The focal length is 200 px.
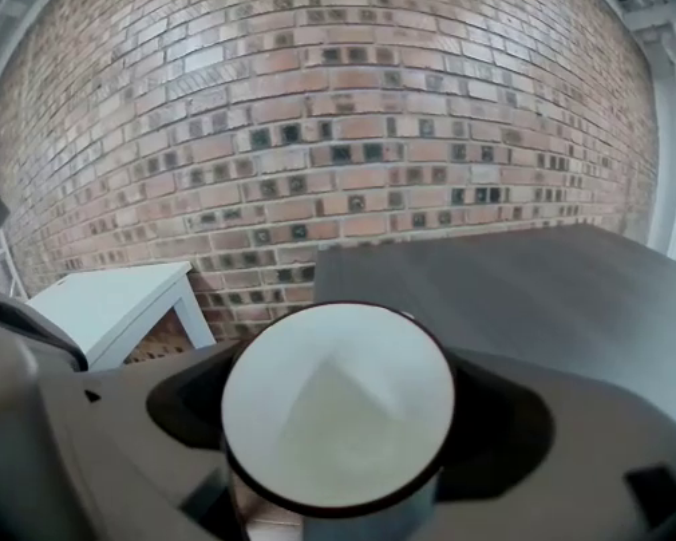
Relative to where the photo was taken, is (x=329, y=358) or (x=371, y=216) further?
(x=371, y=216)

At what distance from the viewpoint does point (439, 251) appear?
0.45 meters

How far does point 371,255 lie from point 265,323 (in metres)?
0.41

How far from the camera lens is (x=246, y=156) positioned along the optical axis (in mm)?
408

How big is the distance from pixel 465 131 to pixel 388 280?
44.9cm

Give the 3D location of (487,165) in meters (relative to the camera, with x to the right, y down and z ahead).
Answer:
(0.425, -0.285, 0.439)

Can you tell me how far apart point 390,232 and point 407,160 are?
0.626 ft

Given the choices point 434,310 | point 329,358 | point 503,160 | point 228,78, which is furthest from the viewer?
point 503,160

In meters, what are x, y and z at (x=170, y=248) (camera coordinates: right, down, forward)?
(-0.501, -0.054, 0.499)

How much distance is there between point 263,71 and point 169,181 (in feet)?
1.22

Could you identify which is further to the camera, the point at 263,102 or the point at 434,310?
the point at 263,102

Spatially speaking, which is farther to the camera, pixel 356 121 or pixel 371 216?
pixel 371 216

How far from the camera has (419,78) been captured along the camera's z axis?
0.34 m

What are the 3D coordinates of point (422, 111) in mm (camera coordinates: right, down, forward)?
(208, -381, 379)

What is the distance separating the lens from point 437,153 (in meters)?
0.43

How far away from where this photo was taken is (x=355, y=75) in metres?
0.34

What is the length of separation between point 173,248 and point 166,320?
0.30 m

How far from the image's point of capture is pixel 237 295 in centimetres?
57.9

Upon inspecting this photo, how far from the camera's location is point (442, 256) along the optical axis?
42.3cm

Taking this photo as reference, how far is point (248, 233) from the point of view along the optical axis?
49.6 cm

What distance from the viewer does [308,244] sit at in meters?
0.52

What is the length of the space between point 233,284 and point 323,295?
0.36 meters

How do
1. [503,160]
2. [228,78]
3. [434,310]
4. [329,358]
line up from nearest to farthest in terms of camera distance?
[329,358] < [434,310] < [228,78] < [503,160]
